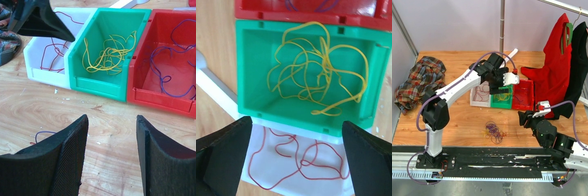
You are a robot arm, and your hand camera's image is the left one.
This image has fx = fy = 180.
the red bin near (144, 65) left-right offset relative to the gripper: 2.0 inches right
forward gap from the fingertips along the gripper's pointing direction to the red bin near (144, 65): 6.9 inches
